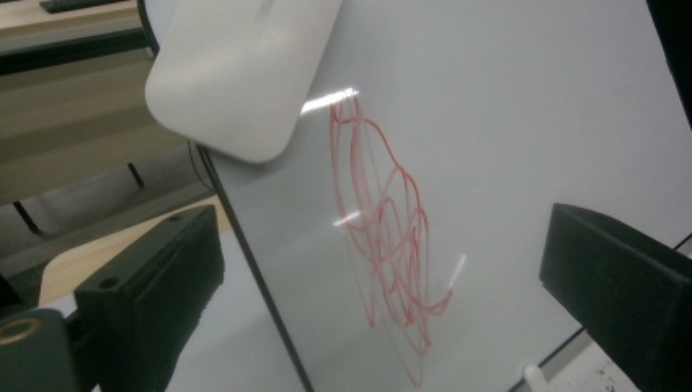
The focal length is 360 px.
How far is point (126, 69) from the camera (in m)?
1.201
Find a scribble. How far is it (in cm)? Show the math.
Position in the image: (385, 224)
Endpoints: (343, 101), (425, 354)
Span in the image = √((425 − 343)² + (354 − 101)²) = 266 px
Real span ≈ 14.7 cm
Distance from the camera = focal length × real span ÷ span in the image = 360 × 14.7 ÷ 266 = 19.9 cm
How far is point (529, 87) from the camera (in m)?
0.237
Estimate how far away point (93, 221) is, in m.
1.552
